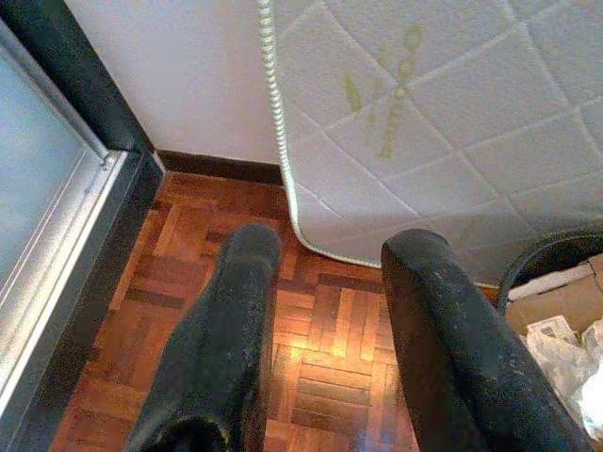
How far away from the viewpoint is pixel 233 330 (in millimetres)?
61

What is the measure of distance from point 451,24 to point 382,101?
9.2cm

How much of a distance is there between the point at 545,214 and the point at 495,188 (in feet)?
0.277

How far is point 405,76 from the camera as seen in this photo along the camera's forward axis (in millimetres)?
329

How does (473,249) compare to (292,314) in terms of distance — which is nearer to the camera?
(473,249)

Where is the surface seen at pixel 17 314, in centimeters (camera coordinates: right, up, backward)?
(-46.2, -14.4, -61.2)

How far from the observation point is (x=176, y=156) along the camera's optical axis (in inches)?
32.27

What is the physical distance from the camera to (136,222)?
2.581 ft

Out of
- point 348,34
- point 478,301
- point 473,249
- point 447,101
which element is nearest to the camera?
point 478,301

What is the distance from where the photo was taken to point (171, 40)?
527 mm

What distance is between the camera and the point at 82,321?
2.202 ft

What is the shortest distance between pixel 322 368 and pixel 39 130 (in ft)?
2.008

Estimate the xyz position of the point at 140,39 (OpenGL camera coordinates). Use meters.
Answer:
(-0.232, 0.260, -0.539)

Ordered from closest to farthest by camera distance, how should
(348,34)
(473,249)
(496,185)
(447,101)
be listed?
(348,34)
(447,101)
(496,185)
(473,249)

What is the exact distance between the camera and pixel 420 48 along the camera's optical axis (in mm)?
302

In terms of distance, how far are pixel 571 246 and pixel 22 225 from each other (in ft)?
2.646

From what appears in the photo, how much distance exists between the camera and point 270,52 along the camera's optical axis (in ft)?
1.105

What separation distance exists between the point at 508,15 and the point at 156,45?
460mm

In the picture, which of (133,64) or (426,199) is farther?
(133,64)

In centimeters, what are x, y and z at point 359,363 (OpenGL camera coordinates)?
(9.3, -24.4, -67.0)

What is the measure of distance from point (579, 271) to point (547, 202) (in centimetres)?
11.9

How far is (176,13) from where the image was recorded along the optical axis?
484 mm

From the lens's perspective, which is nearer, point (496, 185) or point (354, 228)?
point (496, 185)
